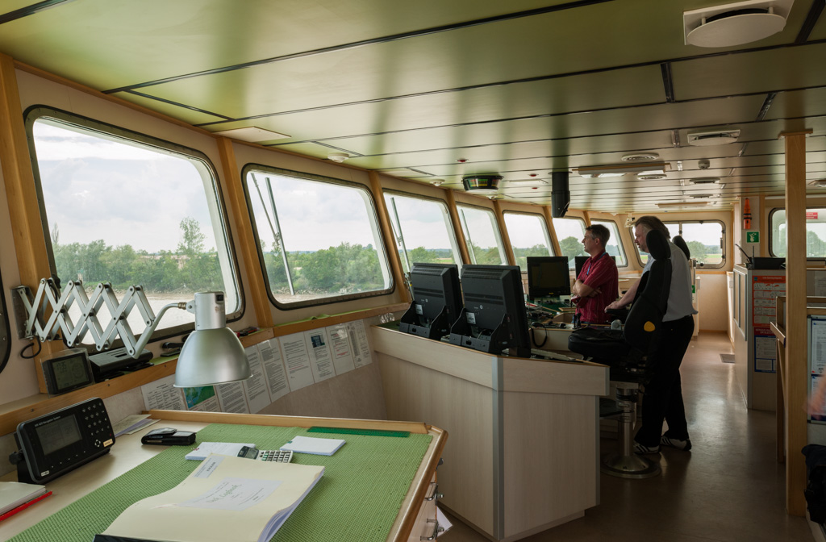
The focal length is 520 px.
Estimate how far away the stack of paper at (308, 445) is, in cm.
187.5
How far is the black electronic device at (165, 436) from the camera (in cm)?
195.9
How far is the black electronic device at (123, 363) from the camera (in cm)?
224.4
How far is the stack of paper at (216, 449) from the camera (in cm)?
183.2
